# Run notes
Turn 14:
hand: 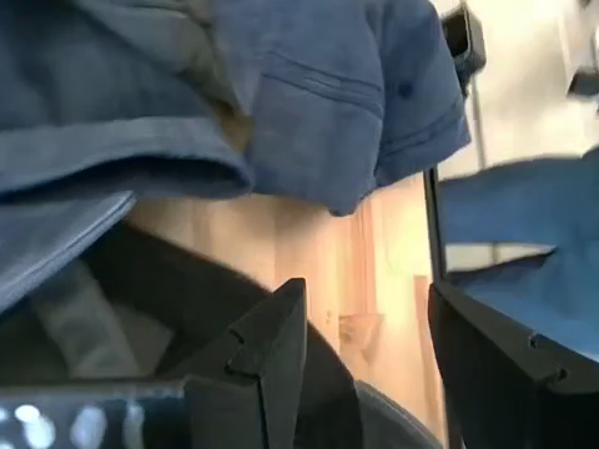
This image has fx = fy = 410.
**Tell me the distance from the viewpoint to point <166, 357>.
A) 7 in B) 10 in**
A

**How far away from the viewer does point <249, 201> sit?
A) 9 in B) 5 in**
A

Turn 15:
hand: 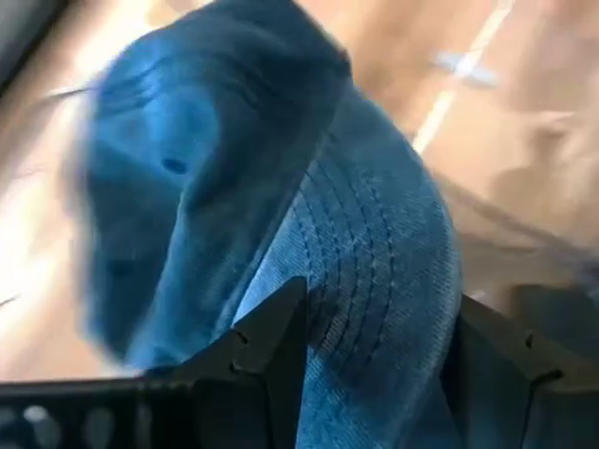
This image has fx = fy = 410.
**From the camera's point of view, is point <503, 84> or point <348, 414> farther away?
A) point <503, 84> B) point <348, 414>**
A

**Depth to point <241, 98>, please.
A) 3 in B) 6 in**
B

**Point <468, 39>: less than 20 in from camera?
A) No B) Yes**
B

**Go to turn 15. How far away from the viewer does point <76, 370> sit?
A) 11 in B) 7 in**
A

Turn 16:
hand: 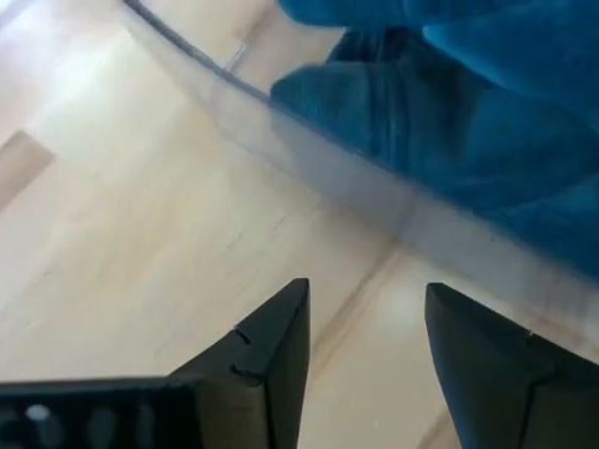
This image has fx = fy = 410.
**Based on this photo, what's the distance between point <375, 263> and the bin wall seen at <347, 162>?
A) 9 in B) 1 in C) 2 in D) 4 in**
C

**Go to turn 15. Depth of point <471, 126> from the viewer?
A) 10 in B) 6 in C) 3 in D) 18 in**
A

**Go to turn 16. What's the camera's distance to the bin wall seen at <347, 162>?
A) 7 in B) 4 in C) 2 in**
A

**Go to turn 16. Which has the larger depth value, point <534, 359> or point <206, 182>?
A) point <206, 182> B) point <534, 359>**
A

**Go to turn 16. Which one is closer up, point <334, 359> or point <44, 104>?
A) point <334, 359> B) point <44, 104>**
A

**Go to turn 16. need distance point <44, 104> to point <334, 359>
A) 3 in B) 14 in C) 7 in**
C

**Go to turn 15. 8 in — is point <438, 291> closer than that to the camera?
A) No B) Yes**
B

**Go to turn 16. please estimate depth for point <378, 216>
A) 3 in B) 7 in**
B

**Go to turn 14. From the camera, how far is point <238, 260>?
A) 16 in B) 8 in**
B

